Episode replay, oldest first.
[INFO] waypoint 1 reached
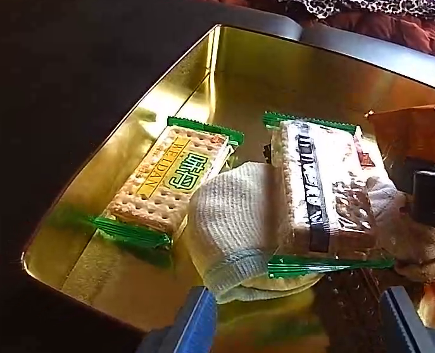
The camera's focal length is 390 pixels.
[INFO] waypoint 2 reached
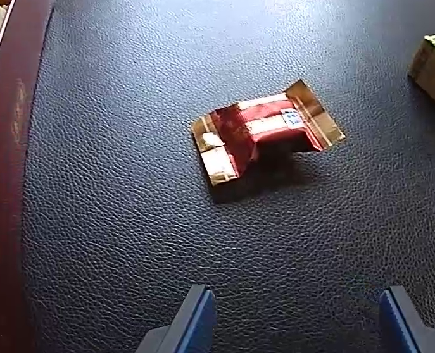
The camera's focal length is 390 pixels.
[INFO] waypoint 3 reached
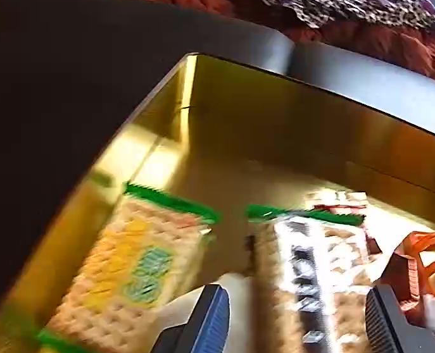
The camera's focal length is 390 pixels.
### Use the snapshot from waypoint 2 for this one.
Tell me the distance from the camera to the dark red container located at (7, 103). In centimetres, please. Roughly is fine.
15cm

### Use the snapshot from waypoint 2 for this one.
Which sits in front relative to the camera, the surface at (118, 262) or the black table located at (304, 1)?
the surface at (118, 262)

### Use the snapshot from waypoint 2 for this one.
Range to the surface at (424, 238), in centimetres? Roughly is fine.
16cm

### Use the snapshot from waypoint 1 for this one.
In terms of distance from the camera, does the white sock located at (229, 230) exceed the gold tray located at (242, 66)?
no

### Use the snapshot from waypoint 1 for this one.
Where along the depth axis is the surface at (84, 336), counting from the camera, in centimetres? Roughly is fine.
20cm

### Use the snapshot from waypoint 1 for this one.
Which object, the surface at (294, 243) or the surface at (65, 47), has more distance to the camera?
the surface at (65, 47)

